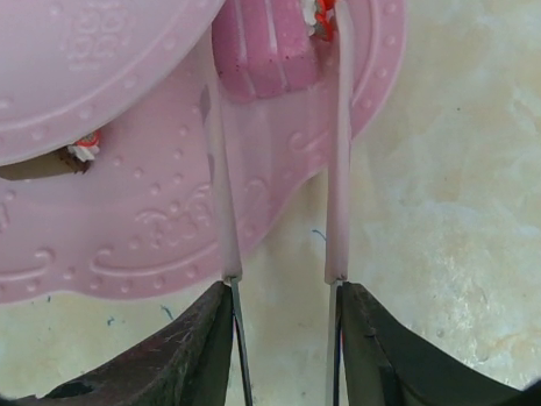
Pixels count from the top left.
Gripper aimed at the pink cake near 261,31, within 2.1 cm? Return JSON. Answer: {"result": false}
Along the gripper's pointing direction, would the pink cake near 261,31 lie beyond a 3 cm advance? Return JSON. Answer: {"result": true}
